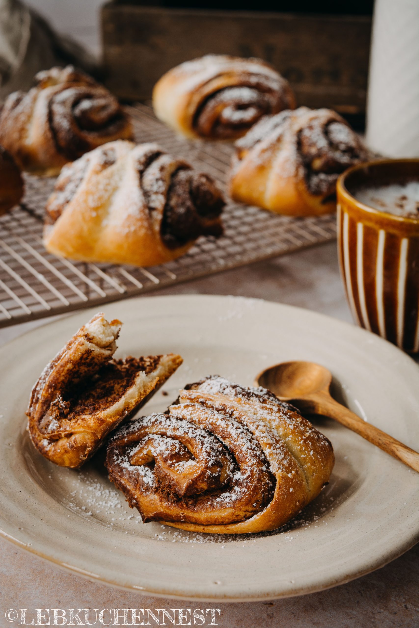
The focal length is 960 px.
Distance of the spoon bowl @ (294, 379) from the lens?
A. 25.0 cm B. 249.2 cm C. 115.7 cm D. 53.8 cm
D
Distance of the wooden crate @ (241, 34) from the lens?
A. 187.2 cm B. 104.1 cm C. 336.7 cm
B
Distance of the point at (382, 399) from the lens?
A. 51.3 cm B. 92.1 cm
A
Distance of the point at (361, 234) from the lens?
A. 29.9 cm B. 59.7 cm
B
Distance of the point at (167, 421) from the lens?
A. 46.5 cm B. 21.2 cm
A
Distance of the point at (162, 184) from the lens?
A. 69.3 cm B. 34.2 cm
A
